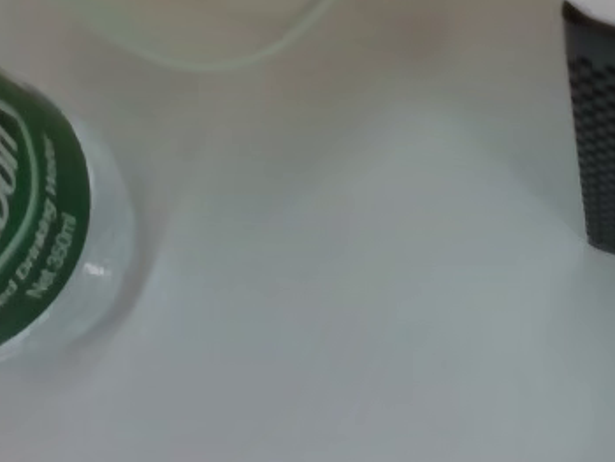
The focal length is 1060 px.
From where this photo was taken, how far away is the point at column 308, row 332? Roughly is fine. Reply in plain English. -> Approximately 9 inches.
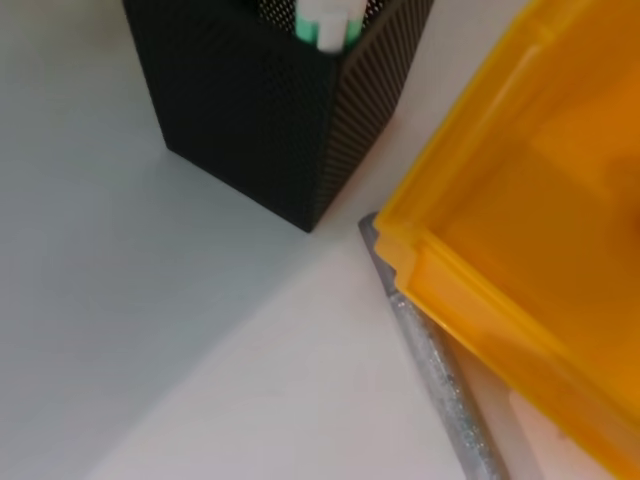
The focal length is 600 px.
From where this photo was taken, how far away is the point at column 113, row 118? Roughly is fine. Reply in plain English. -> Approximately 10 inches.
